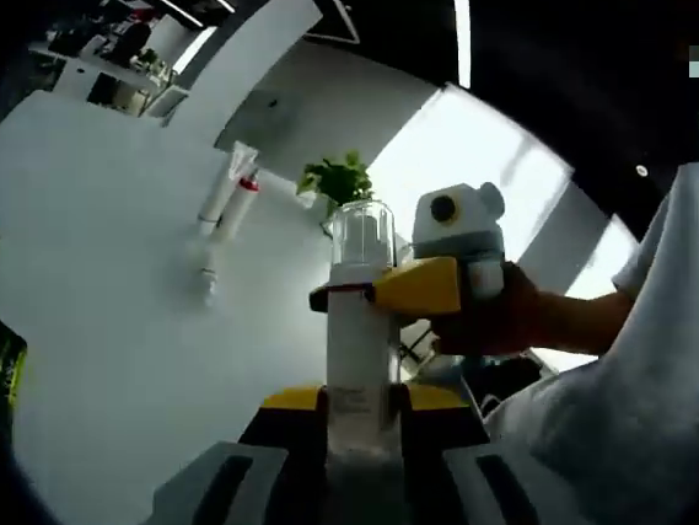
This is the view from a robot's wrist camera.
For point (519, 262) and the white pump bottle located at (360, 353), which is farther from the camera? Comparing the white pump bottle located at (360, 353) and point (519, 262), the more distant object is point (519, 262).
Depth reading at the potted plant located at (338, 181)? Judging by eye, the potted plant located at (338, 181) is 3.7 ft from the camera.
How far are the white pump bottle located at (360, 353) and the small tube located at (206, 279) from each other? The distance separating the white pump bottle located at (360, 353) and the small tube located at (206, 279) is roughly 1.0 ft.
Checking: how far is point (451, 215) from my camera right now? The range from the camera to point (451, 215) is 0.6 ft.
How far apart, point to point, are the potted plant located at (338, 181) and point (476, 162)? The estimated distance from point (476, 162) to the potted plant located at (338, 181) is 6.1 ft.
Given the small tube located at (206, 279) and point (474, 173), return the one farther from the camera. Given the small tube located at (206, 279) and point (474, 173), the farther one from the lens is point (474, 173).
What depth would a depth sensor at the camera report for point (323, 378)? The photo places point (323, 378) at a depth of 1.1 ft.
